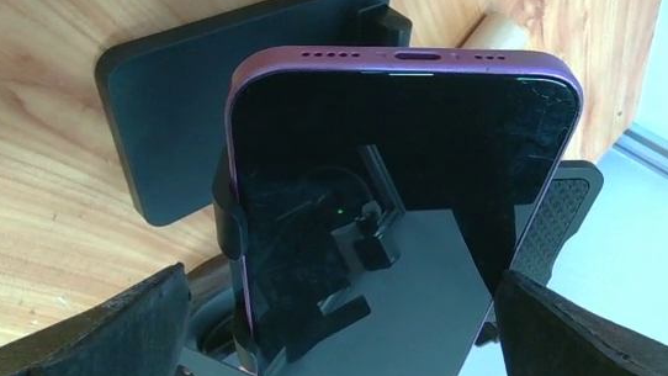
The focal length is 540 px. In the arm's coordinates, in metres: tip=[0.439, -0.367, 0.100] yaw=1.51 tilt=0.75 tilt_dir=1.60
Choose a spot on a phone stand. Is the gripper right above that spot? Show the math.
Phone stand: at (164, 74)
Going straight down, the gripper lands at: (341, 280)
Error right in the image ≈ -0.003 m
Error up in the image ≈ 0.030 m
Image right, in the arm's axes = (cos(yaw), sin(yaw)) = (cos(1.51), sin(1.51)) = (0.061, 0.998)
Image up, in the arm's axes = (-sin(yaw), cos(yaw)) = (-0.998, 0.061)
Move = error right × image right + error up × image up = -0.003 × (0.061, 0.998) + 0.030 × (-0.998, 0.061) = (-0.030, -0.001) m
Goal = tip + move = (0.439, -0.367) + (-0.030, -0.001) = (0.409, -0.368) m
Distance to move = √((-0.030)² + (-0.001)²) = 0.030 m
Lined up (within 0.02 m)? 0.030 ≥ 0.02, so no
